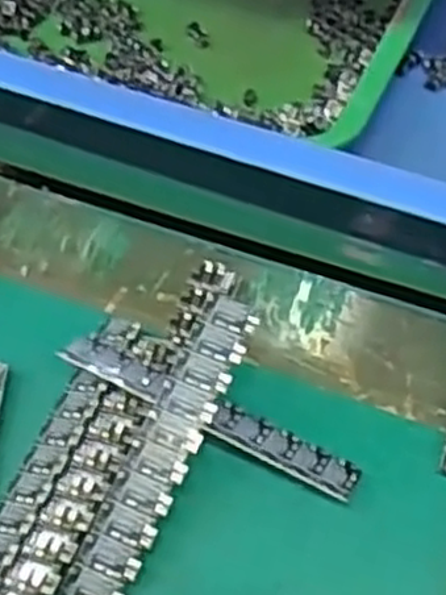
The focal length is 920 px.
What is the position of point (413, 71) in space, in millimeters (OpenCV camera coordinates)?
(84, -100, 407)

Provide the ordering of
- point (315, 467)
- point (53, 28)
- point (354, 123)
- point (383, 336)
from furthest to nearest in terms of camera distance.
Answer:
point (53, 28), point (354, 123), point (383, 336), point (315, 467)

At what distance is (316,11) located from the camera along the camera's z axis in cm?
43.0

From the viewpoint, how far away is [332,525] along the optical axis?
29.7 centimetres

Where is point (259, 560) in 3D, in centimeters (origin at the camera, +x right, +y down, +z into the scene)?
(1.2, 8.4, 29.2)

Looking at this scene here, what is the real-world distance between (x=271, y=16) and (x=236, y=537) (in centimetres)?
25.0

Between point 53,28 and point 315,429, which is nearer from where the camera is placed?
point 315,429

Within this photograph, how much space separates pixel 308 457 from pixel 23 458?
0.323ft

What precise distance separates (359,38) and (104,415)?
210mm

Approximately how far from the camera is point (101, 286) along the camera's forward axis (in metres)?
0.368

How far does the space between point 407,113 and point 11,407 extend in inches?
8.00

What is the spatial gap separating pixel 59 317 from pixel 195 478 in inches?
3.75

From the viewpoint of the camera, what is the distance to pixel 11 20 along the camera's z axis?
1.496 ft

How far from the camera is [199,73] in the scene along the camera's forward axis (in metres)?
0.417

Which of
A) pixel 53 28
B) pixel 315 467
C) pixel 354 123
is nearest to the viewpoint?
pixel 315 467

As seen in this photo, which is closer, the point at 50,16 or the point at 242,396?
the point at 242,396

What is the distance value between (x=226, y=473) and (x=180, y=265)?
0.098 meters

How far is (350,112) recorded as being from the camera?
0.373 meters

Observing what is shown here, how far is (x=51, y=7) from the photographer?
0.459 m

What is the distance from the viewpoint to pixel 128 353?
329 millimetres

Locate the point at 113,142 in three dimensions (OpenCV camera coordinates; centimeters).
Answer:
(-4.8, -6.8, 41.8)

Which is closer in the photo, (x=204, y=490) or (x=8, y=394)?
(x=204, y=490)

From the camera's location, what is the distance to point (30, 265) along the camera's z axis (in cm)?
37.8
